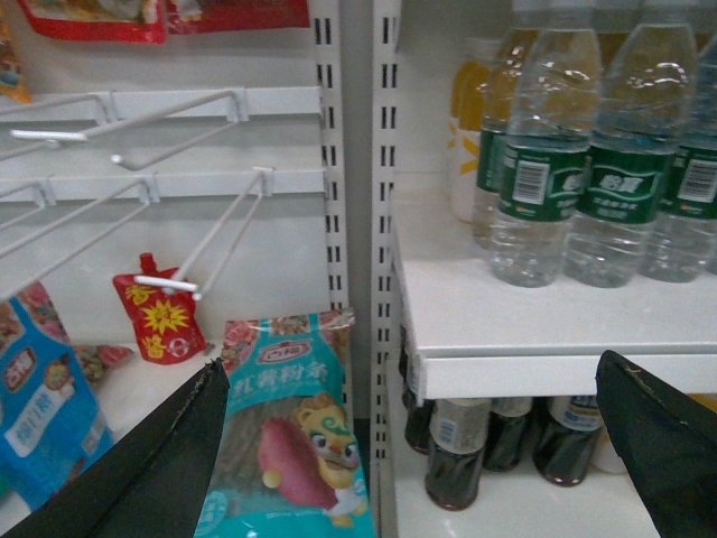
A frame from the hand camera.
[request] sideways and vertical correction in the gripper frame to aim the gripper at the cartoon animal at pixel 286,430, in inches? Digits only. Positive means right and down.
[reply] -3.8, 12.9
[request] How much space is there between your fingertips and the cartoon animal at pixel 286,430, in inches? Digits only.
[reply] 17.1
